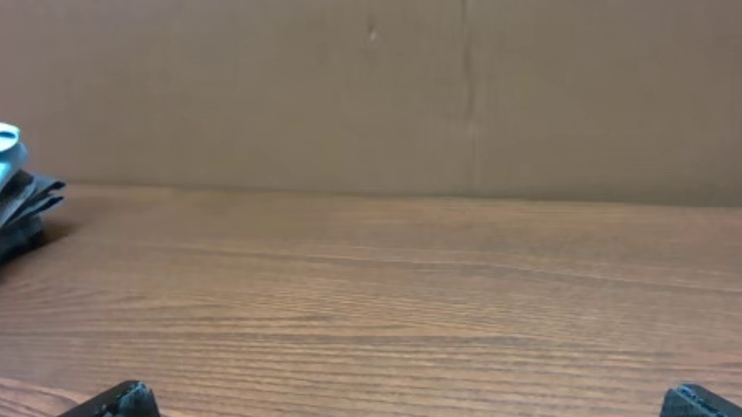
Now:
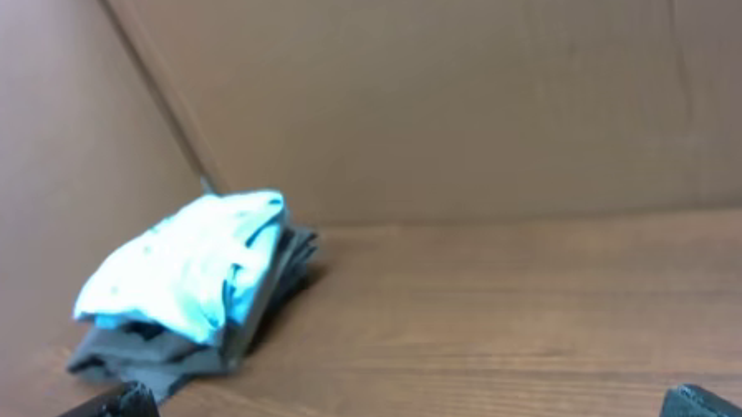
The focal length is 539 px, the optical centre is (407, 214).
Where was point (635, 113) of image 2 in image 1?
[423, 95]
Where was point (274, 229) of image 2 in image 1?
[0, 167]
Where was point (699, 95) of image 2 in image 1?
[480, 86]
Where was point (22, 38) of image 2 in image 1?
out of view
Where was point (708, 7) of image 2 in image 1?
[493, 2]
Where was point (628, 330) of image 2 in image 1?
[390, 297]
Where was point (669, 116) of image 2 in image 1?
[453, 103]
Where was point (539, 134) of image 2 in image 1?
[331, 105]
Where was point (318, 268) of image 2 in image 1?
[63, 226]
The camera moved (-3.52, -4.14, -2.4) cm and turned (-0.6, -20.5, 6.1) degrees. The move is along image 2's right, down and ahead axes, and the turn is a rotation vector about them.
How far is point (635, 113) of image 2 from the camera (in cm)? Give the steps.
Same point in image 1: (423, 95)
Lens distortion: small
With the camera's turn undone = (423, 95) rotated by (0.6, 20.5, -6.1) degrees = (612, 68)
Shift in y = 68 − 113 = -45 px
Pixels from centre = 68 − 214 = -146 px
Depth = (focal length × move down − pixels from centre × move ahead) ÷ shift = (539 × (-4.14) − (-146) × (-2.4)) ÷ (-45) = (-2231.46 − 350.4) ÷ (-45) = -2581.86 ÷ (-45) = 57.4 cm
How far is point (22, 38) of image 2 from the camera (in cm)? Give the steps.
Same point in image 1: out of view, so can't triangulate
Depth by eye ≈ 85.8 cm
